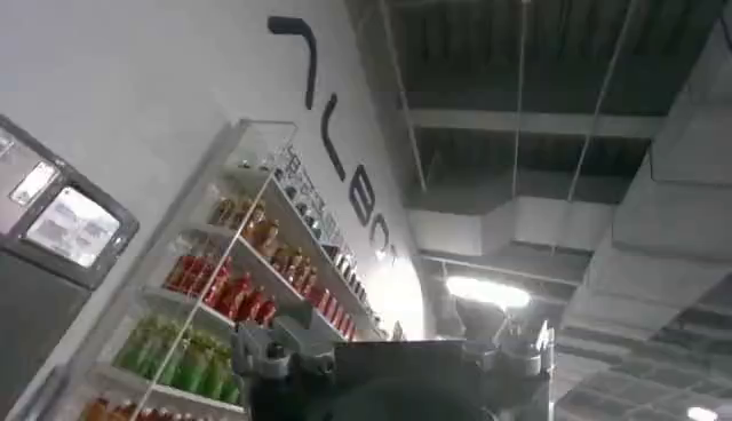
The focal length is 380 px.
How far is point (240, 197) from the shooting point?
1847mm

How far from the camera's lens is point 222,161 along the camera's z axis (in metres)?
1.799

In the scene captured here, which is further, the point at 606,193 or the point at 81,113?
the point at 606,193

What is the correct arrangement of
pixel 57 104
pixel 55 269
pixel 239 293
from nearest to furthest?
pixel 55 269 → pixel 57 104 → pixel 239 293

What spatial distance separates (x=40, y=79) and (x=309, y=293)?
1703 mm

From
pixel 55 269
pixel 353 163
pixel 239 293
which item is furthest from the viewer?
pixel 353 163

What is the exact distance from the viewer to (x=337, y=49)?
2.910 metres

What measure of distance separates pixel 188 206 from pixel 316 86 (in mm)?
1389

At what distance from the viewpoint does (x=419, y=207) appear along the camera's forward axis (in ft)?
16.825

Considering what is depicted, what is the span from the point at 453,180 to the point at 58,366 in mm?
4710

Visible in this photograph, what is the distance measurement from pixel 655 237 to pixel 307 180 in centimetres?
375.5

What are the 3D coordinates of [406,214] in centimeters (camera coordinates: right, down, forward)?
(50.1, -4.9, 527.5)

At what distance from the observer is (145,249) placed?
5.232 feet

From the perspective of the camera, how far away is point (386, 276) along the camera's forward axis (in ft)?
15.694

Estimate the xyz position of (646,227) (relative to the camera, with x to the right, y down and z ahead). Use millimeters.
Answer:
(2886, 94, 3917)

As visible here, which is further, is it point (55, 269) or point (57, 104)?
point (57, 104)

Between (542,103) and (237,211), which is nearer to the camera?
(237,211)

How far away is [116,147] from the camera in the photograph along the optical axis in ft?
4.651

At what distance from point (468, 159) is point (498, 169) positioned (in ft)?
1.420

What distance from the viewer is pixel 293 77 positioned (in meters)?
2.424

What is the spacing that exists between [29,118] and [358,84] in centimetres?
253.8

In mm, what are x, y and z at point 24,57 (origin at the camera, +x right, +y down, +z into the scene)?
(-1043, -482, 1133)

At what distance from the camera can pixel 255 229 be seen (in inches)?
72.56
